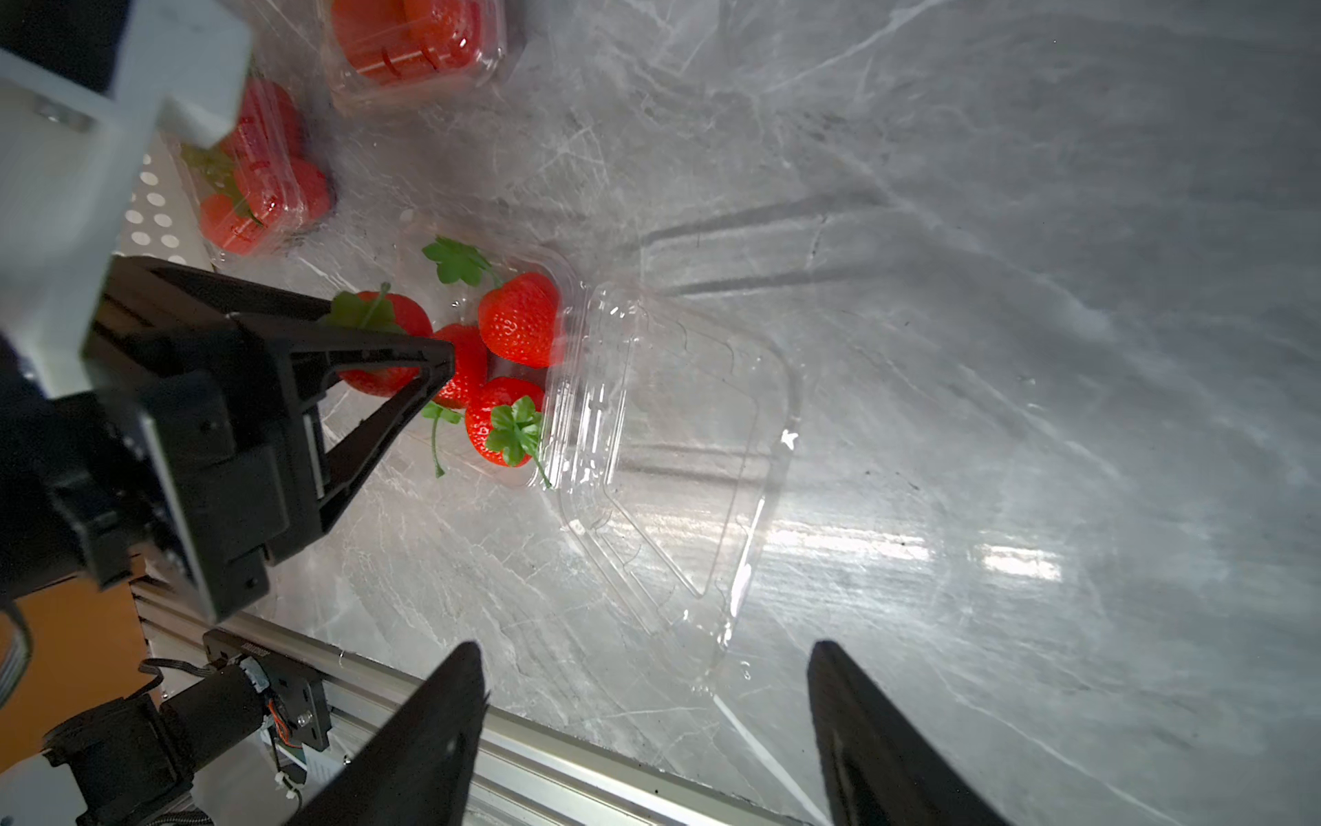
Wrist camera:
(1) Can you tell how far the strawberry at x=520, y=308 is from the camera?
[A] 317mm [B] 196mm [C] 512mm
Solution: [B]
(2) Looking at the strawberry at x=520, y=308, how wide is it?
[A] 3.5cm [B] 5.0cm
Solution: [A]
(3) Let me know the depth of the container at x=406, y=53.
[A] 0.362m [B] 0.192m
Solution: [B]
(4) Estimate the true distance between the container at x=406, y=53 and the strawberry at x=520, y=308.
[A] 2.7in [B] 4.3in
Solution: [B]
